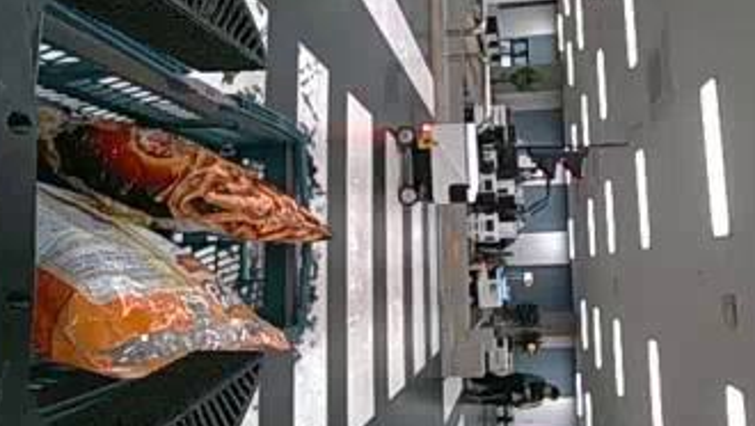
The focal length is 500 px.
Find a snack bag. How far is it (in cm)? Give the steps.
Location: (163, 184)
Edges: (172, 230), (191, 143)
Size in pixels = √((191 - 172)² + (230 - 143)²) = 89 px
Physical size ≈ 6.0 cm
Distance = focal length · physical size / size in pixels = 500 · 6.0 / 89 = 33.7 cm
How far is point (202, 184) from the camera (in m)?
0.32
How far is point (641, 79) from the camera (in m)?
6.32
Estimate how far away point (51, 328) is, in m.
0.20
